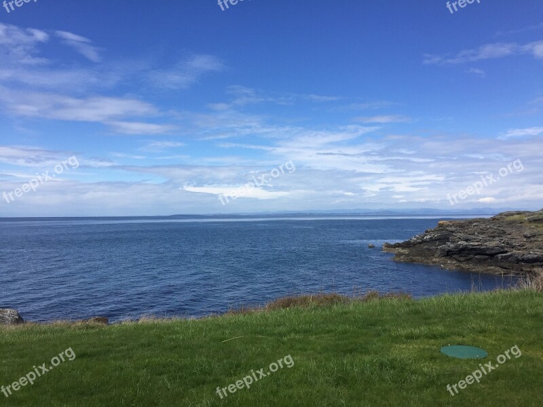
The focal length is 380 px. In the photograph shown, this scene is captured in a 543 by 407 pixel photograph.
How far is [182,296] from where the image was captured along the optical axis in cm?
3528

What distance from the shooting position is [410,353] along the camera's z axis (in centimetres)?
841

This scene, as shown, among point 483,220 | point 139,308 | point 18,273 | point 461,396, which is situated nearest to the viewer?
point 461,396

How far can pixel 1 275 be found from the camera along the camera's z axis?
4644cm

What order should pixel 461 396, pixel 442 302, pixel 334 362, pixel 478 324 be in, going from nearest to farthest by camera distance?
pixel 461 396 → pixel 334 362 → pixel 478 324 → pixel 442 302

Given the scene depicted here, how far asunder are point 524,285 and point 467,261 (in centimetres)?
4299

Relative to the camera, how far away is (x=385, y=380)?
7.14 m

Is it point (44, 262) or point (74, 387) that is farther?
point (44, 262)

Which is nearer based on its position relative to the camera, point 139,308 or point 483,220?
point 139,308

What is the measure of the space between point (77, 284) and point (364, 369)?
135 ft

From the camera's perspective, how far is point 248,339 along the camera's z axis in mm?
10219

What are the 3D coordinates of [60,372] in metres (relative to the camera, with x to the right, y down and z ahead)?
(-4.50, 3.60, 8.09)

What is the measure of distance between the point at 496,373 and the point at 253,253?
2482 inches

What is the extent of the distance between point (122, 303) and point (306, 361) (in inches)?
1140

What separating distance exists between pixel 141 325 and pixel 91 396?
22.9ft

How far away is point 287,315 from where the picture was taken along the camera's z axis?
43.4 ft

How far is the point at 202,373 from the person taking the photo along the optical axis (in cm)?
789

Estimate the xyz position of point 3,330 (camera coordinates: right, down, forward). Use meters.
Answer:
(-10.47, 4.97, 14.78)

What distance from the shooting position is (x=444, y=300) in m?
14.2

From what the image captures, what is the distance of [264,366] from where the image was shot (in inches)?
319

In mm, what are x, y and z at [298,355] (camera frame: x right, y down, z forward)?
(618, 3510, 8727)

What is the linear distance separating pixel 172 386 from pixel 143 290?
33333 millimetres

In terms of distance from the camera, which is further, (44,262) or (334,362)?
(44,262)
